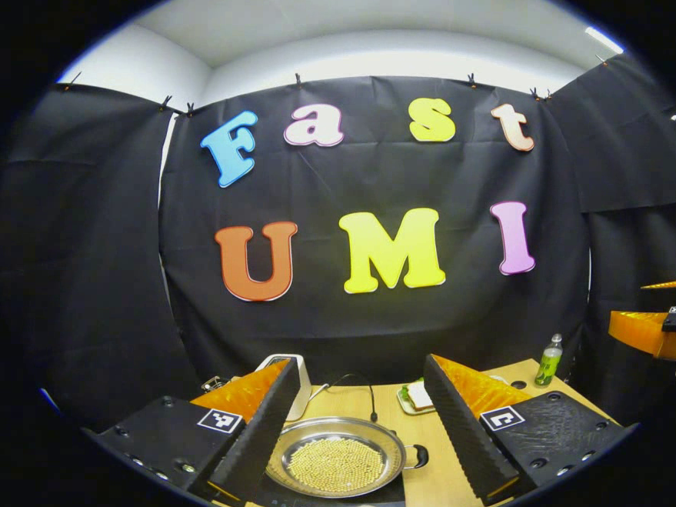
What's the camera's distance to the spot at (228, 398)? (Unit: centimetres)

about 8.8 centimetres

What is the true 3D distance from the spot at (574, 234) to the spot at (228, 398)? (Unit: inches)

about 46.8 inches

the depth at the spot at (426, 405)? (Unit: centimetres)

about 51.6 centimetres

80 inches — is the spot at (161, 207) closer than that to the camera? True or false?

true

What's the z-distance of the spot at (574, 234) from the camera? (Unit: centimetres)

about 66.1 centimetres

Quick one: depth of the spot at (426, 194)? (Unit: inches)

about 31.6 inches

